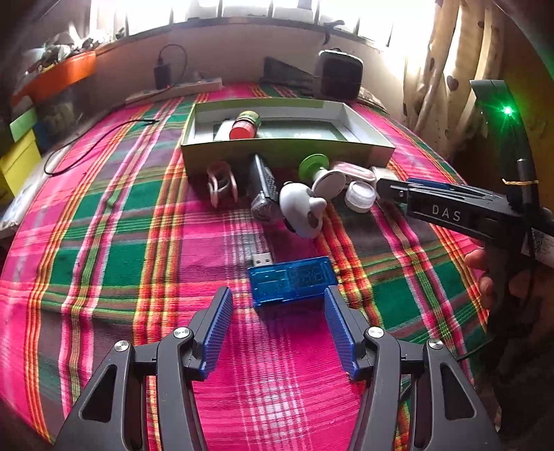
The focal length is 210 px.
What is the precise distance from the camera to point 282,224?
16.7 centimetres

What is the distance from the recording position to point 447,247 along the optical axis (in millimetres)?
171

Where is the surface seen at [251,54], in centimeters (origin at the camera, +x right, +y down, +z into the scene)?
(-7.1, -51.2, 43.8)

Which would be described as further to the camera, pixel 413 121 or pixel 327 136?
pixel 413 121

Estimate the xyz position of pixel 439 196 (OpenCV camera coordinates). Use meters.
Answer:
(0.096, -0.023, 0.098)

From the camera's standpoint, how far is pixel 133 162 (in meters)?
0.210

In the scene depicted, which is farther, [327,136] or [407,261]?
[327,136]

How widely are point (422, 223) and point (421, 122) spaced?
519 millimetres

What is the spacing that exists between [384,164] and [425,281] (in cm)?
15.9

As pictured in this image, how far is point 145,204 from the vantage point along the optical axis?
6.64 inches

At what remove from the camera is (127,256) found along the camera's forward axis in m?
0.134

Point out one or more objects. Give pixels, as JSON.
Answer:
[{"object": "blue see-through USB meter", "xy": [293, 281]}]

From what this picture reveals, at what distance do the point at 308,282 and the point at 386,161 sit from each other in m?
0.204

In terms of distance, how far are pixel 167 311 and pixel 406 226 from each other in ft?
0.704

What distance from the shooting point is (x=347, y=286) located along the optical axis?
13.8 centimetres

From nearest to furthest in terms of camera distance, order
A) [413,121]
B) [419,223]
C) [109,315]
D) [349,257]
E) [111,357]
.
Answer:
[111,357] < [109,315] < [349,257] < [419,223] < [413,121]

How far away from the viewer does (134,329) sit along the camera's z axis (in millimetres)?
103

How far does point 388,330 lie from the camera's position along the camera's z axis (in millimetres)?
119
